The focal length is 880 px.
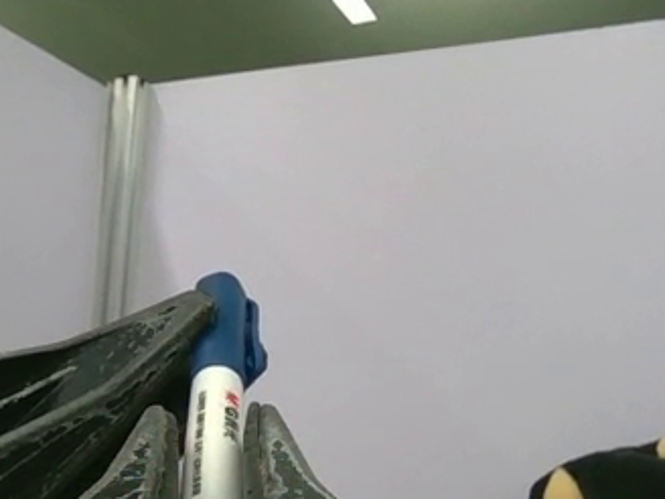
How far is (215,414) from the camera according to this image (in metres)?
0.14

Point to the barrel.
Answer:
[211,491]

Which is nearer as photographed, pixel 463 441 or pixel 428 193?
pixel 463 441

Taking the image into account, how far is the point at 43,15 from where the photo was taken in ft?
9.03

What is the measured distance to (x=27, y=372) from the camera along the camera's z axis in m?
0.19

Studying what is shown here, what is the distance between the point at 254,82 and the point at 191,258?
205 millimetres

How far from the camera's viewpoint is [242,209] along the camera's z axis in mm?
944

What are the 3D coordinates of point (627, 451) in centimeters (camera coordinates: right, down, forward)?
(22.3, 15.5, 68.5)

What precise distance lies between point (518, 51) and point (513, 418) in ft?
1.14

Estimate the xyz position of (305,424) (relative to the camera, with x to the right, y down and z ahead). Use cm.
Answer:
(-2.9, 17.4, 86.4)

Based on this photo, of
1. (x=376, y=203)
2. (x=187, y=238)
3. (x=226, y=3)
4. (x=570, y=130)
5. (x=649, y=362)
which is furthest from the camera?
(x=226, y=3)

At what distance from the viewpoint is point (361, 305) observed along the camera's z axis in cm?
86.8

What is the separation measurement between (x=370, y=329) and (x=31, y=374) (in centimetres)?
67.8

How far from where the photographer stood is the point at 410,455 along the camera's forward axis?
2.687 feet

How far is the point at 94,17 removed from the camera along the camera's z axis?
2809 millimetres

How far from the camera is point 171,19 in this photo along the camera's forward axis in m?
2.87

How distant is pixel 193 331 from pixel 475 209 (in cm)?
69.1

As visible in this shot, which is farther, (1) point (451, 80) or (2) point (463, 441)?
(1) point (451, 80)
